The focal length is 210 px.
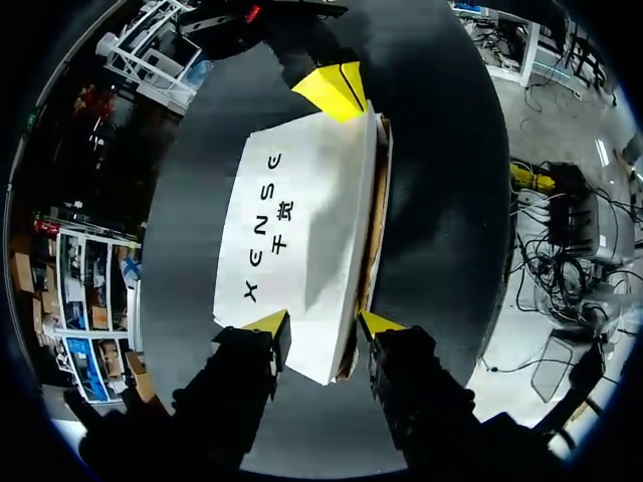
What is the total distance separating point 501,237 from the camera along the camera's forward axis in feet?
0.388

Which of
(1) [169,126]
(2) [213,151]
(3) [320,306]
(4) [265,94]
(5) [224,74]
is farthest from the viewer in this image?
(1) [169,126]

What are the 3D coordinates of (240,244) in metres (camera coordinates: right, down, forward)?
(-0.069, 0.007, 0.167)

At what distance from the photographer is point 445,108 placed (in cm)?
14.8

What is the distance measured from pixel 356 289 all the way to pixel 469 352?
0.355 feet

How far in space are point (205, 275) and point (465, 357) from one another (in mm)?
311

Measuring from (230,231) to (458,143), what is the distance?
21.5 centimetres

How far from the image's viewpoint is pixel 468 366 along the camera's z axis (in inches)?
4.44

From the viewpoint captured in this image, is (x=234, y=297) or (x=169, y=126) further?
(x=169, y=126)

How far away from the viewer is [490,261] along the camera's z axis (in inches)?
4.74

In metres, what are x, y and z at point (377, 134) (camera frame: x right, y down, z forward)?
(0.038, -0.072, 0.135)

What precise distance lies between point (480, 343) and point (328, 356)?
0.117 metres

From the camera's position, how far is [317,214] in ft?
0.438

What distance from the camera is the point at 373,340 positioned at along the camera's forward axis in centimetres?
8.1

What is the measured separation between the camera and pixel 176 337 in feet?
0.961

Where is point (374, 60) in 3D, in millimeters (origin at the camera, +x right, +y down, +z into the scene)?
(62, -215, 188)

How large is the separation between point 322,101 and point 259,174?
3.42 inches

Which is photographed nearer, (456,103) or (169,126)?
(456,103)

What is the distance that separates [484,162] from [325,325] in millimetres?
174

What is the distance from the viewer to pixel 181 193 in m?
0.337

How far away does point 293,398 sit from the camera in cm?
17.4

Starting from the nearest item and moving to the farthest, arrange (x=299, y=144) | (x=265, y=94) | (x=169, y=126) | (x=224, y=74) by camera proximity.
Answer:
(x=299, y=144), (x=265, y=94), (x=224, y=74), (x=169, y=126)

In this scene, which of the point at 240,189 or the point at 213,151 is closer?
the point at 240,189
